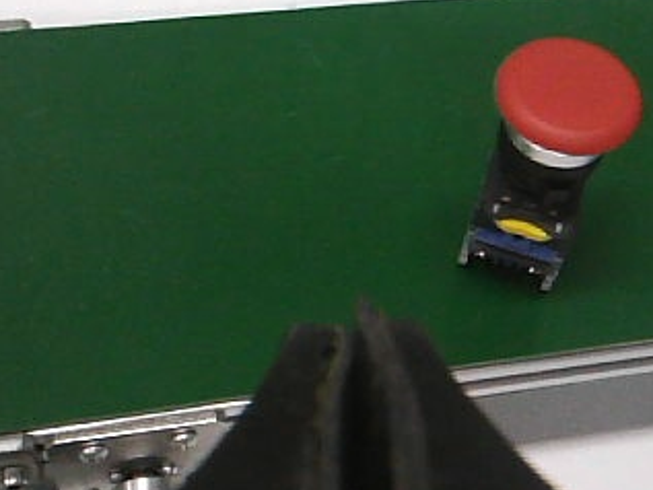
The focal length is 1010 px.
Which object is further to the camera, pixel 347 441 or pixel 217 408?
pixel 217 408

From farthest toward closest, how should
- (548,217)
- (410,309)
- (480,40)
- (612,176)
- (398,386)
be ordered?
1. (480,40)
2. (612,176)
3. (410,309)
4. (548,217)
5. (398,386)

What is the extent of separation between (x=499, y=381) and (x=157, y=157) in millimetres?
130

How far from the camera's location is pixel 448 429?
0.092 m

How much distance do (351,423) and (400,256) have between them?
20.8cm

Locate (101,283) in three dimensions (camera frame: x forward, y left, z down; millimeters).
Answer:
(306, 67, 11)

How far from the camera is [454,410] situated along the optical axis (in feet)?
0.314

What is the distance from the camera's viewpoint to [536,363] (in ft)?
0.997

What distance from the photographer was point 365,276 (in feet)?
1.027

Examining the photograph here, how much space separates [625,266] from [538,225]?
0.175 feet

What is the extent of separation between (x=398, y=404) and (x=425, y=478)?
0.049 ft

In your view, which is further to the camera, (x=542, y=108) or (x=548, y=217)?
(x=548, y=217)

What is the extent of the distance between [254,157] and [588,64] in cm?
12.2

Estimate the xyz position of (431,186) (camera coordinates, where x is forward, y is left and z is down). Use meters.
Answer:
(0.332, -0.035, -0.019)

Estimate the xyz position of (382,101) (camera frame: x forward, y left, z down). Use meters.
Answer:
(0.349, -0.019, -0.050)

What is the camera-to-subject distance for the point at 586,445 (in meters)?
0.364

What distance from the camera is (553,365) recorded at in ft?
1.000

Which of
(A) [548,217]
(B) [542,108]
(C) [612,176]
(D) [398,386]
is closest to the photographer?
(D) [398,386]

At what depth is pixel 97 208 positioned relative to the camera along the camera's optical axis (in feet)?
1.050

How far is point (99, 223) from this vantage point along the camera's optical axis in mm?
318

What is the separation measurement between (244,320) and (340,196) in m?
0.054

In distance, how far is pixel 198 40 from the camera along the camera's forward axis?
1.177 ft

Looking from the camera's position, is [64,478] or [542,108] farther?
[64,478]
